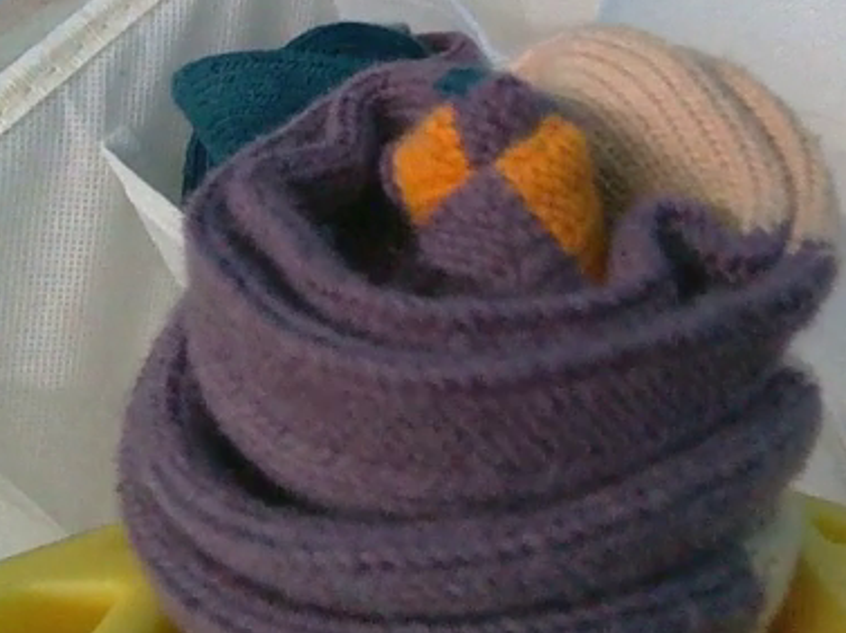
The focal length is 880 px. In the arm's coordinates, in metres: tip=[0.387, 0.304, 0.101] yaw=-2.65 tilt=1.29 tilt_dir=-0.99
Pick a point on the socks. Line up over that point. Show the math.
Socks: pixel (479, 427)
Where the gripper would land: (494, 537)
Gap right in the image ~ 0.012 m
Gap up in the image ~ -0.014 m, after correcting for the viewing angle (in raw pixels, the point is above the landing spot)
Image right, in the arm's axes = (cos(yaw), sin(yaw)) = (cos(-2.65), sin(-2.65)) = (-0.882, -0.472)
Image up, in the arm's axes = (-sin(yaw), cos(yaw)) = (0.472, -0.882)
Move = gap right * image right + gap up * image up = 0.012 * (-0.882, -0.472) + (-0.014) * (0.472, -0.882) = (-0.017, 0.007) m
New position = tip + move = (0.387, 0.304) + (-0.017, 0.007) = (0.370, 0.311) m
Length of the move = sqrt((-0.017)**2 + 0.007**2) = 0.018 m
Lined up before moving (within 0.02 m)? 0.018 < 0.02, so yes
